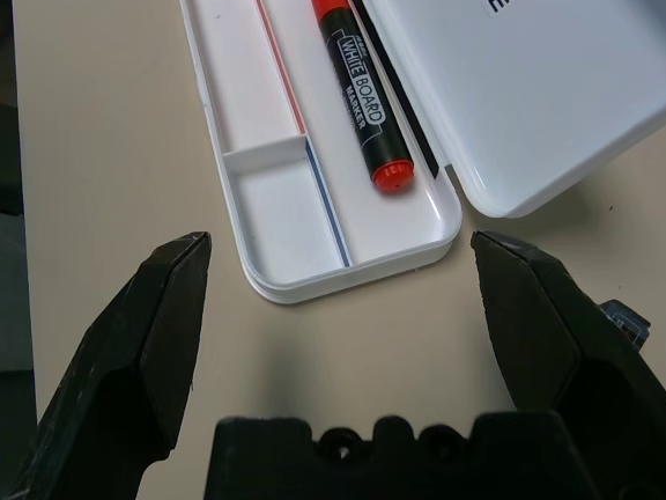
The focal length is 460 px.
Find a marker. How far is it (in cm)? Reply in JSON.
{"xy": [384, 147], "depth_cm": 18.6}
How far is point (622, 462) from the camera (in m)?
0.071
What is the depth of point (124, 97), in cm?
21.5
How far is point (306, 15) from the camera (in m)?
0.229
